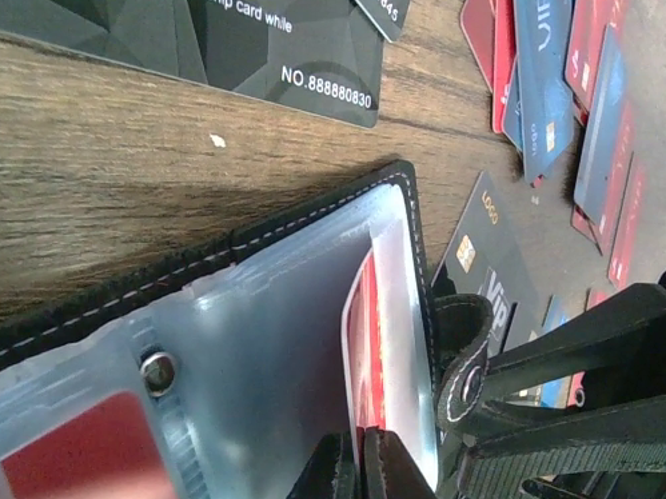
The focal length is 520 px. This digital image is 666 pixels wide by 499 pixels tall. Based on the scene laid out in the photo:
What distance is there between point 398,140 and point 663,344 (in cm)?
10.4

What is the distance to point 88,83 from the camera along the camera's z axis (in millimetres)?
72

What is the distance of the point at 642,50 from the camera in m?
0.311

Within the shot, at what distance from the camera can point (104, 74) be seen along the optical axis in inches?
2.90

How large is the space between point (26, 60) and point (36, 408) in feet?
0.140

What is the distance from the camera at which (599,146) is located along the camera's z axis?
0.836 ft

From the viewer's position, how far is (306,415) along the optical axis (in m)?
0.107

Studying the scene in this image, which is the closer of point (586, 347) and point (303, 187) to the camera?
point (303, 187)

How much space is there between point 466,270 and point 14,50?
0.432 ft

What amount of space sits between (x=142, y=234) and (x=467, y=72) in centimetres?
10.9

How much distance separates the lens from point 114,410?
0.072 metres

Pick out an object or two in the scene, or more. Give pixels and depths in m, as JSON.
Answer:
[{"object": "card holder", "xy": [258, 362], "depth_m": 0.096}]

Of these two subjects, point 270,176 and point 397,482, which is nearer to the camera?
point 397,482

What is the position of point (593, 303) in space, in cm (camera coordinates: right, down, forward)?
(15.3, 3.2, 29.8)

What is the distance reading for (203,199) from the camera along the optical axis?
0.088 m

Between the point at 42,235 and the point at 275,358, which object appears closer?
the point at 42,235

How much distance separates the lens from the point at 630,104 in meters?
0.304

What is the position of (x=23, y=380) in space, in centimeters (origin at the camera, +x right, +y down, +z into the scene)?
(-3.8, 1.6, 6.4)
